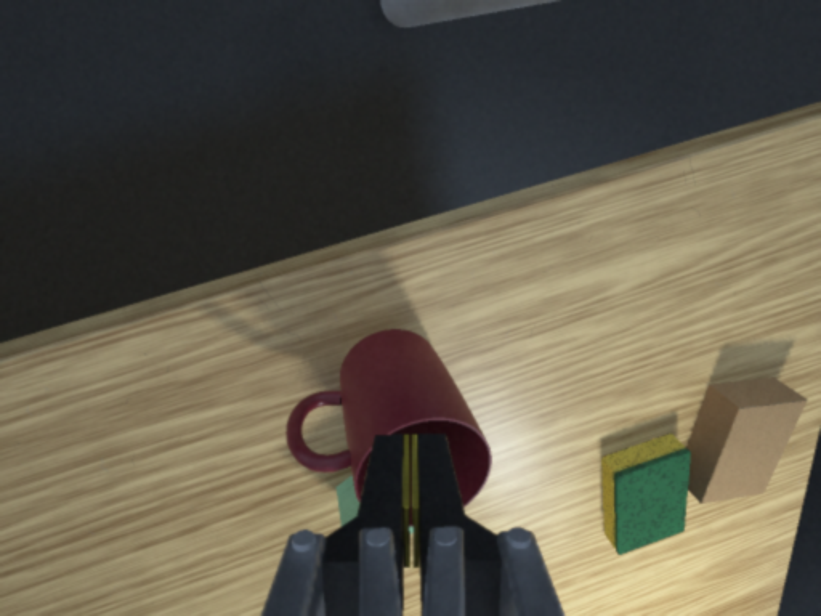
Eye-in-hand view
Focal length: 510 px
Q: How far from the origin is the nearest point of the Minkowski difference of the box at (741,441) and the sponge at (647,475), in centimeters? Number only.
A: 0.6
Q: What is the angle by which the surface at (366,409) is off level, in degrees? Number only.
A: 89
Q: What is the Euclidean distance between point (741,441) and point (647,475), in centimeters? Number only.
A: 8.6
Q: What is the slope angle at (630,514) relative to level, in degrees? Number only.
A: 0
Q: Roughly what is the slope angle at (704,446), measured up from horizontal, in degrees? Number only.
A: 90
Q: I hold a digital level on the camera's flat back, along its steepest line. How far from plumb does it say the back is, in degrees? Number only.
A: 61
